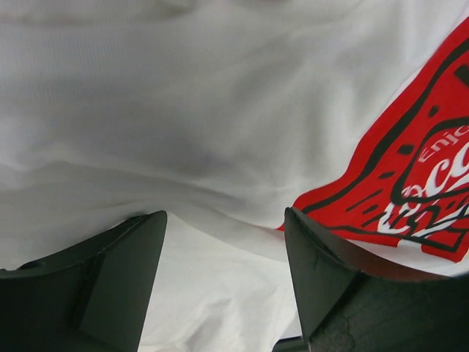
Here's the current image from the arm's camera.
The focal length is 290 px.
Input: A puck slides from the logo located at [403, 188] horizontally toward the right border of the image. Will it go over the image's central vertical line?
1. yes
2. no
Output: 2. no
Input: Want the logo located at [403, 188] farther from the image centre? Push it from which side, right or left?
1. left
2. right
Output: 1. left
